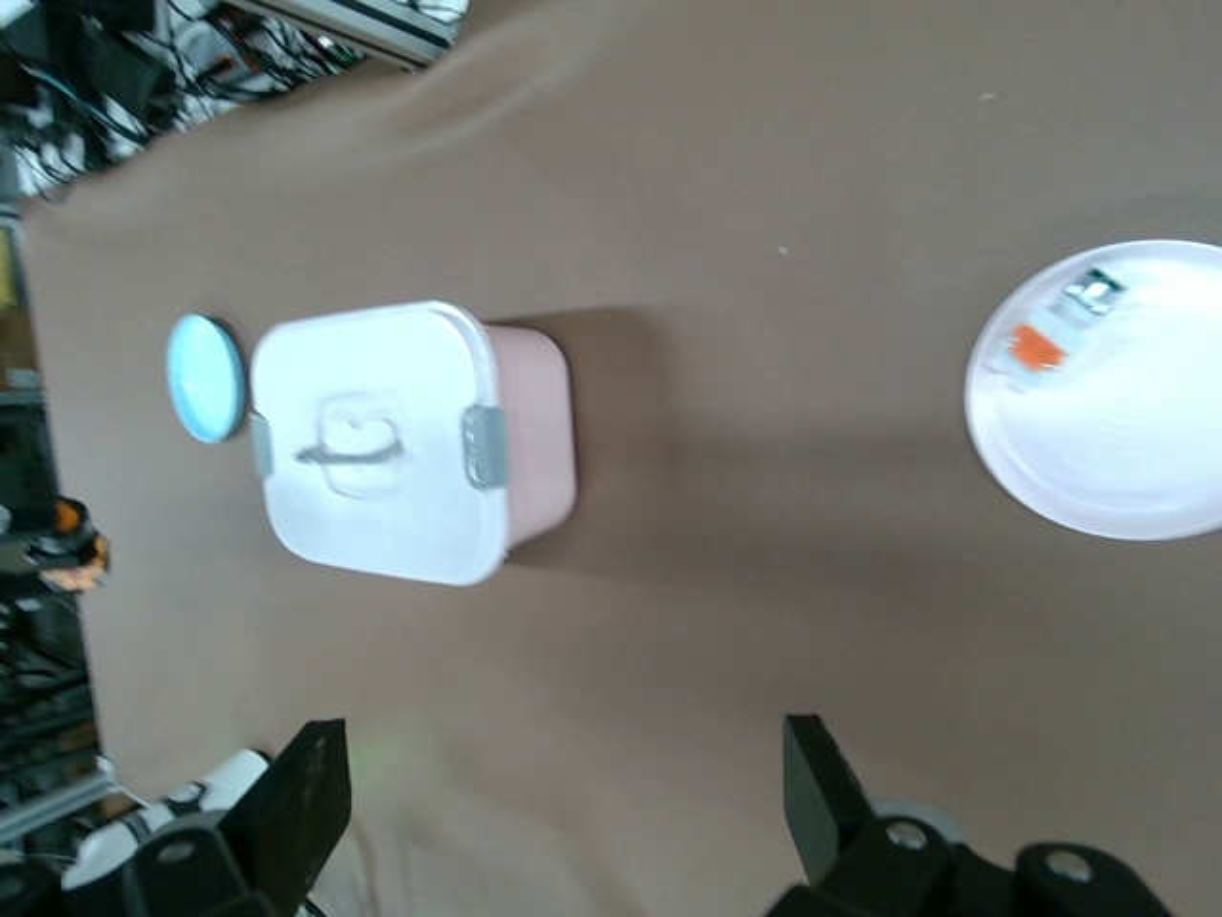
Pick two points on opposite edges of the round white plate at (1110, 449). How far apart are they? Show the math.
Real size: about 18.0 cm
Edge pixels: (1093, 251), (1093, 533)
Size in pixels = 533 - 251 = 282 px
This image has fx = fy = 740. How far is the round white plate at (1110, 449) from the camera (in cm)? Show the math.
Distance from the camera = focal length * real size / size in pixels = 740 * 18.0 / 282 = 47.2 cm
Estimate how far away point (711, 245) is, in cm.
61.6
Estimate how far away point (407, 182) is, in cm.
80.4
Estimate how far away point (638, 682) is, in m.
0.723
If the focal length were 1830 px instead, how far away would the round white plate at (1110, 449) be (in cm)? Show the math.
Distance from the camera = focal length * real size / size in pixels = 1830 * 18.0 / 282 = 116.8 cm
